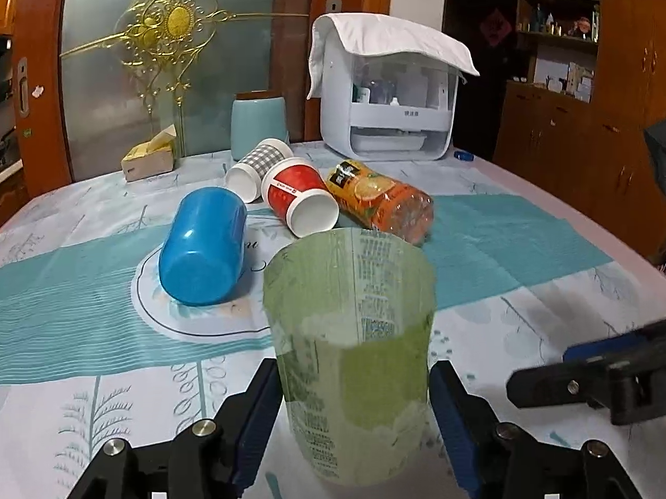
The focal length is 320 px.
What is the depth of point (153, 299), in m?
0.236
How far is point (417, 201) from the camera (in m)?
0.296
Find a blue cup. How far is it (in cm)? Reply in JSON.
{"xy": [201, 258], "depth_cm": 20.9}
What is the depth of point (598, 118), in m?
1.226
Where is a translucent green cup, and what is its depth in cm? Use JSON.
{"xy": [341, 400], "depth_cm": 9.9}
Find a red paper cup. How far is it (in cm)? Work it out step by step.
Pixel: (294, 190)
Endpoints: (281, 217), (322, 179)
Apparent size = √((322 - 281)² + (217 - 179)²) = 56 px
Real size ≈ 5.7 cm
Depth = focal length × real size / apparent size = 320 × 5.7 / 56 = 32.6 cm
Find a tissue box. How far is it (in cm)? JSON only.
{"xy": [149, 159], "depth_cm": 47.9}
